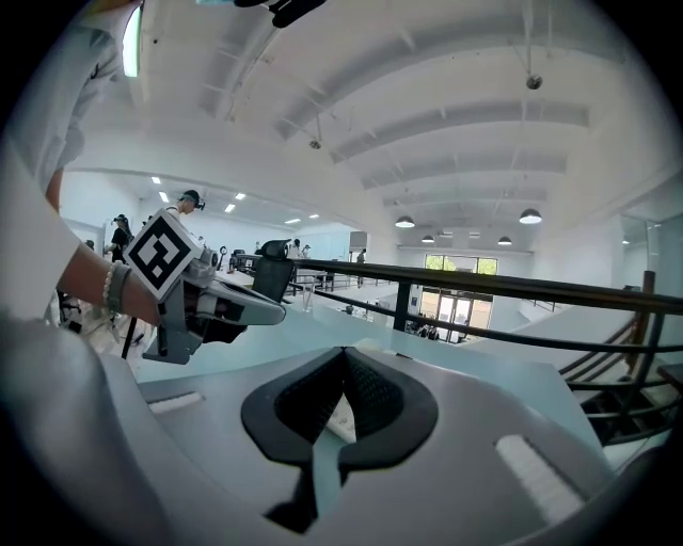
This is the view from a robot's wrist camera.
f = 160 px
Q: Is the spot at x=386, y=129 nearer to the camera than the spot at x=472, y=210, or the other way round?
A: The spot at x=386, y=129
Q: Is the spot at x=305, y=146 nearer to the camera than the spot at x=401, y=212, or the other way round?
A: The spot at x=305, y=146
Q: Is the spot at x=303, y=182 nearer to the camera than the spot at x=279, y=141, or the other way round?
A: The spot at x=279, y=141
Q: I want to know how far the spot at x=271, y=283 is from the camera.
A: Roughly 3.6 feet
Q: Straight-line distance, the spot at x=303, y=182 to the spot at x=401, y=212?
A: Roughly 13.1 feet
